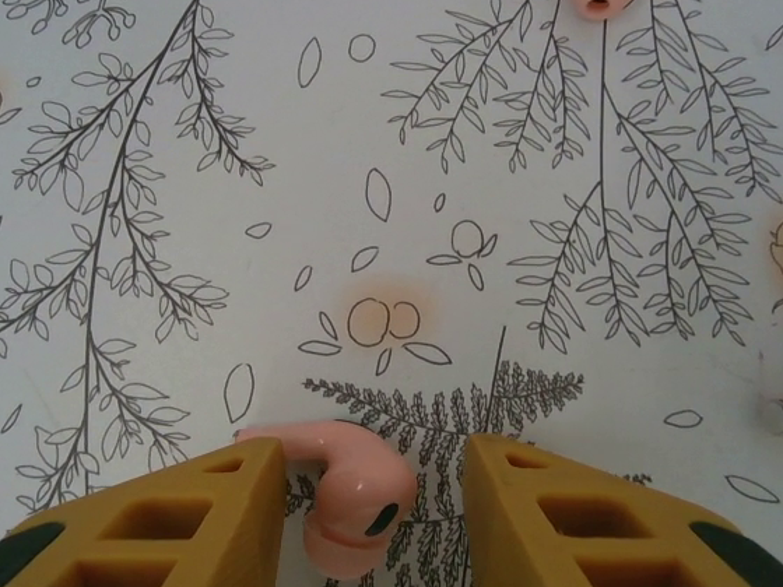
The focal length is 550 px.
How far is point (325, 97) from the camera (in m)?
0.112
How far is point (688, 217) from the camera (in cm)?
10.3
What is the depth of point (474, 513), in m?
0.085
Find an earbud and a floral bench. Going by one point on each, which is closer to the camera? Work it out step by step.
Earbud: at (353, 501), depth ≈ 8.6 cm
Floral bench: at (202, 208), depth ≈ 10.8 cm
Comparison: 8.6 < 10.8
Closer to the camera: earbud
